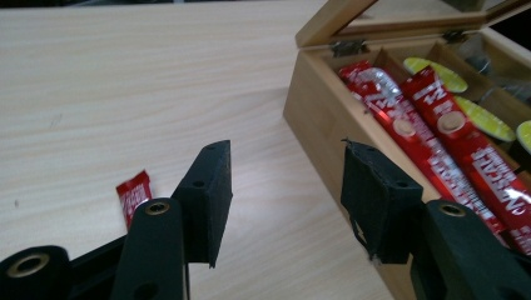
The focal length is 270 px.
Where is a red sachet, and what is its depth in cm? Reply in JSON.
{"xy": [133, 194], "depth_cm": 19.2}
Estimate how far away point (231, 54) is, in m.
0.337
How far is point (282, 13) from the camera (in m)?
0.435
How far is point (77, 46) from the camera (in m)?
0.307
